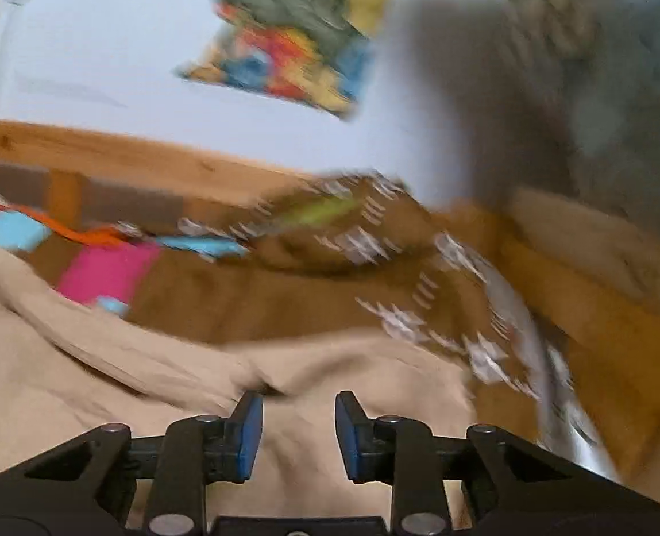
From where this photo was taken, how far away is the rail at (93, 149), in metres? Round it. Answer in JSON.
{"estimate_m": 0.45}
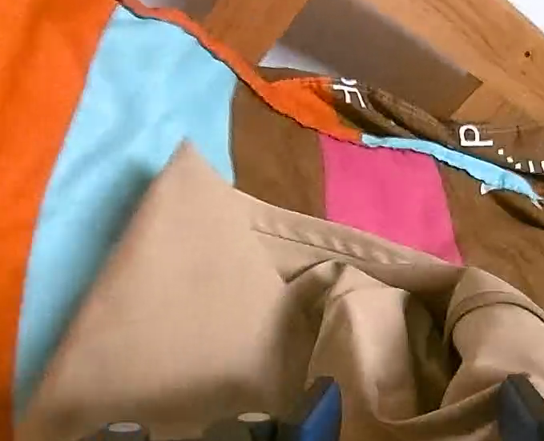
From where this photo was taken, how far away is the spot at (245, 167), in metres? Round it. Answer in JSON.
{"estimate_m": 0.30}
